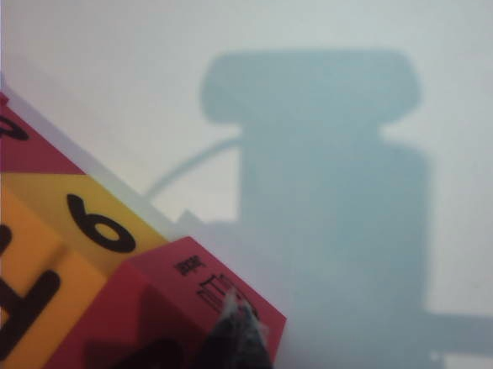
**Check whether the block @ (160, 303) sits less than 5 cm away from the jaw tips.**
Yep.

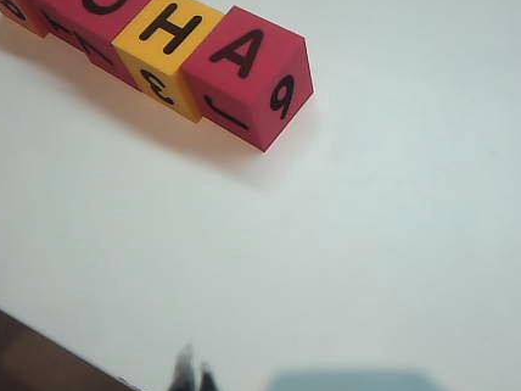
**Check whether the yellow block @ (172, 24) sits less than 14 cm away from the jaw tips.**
Nope.

